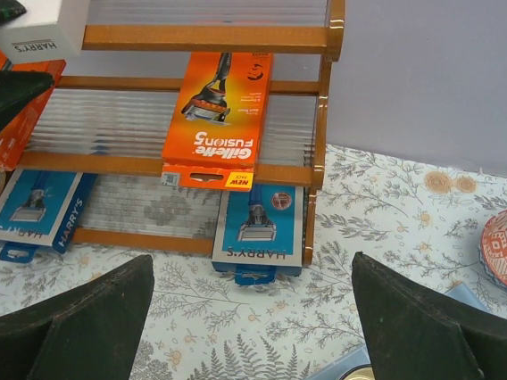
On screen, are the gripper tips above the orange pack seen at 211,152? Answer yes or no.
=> no
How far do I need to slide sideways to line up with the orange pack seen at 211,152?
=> left by 4.6 centimeters
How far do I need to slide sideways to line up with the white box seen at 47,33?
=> left by 15.2 centimeters
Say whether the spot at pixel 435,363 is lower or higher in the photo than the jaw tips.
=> lower
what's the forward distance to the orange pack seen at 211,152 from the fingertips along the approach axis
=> 20.5 centimeters
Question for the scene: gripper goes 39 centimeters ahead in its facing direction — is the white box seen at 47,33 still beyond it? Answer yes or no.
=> no
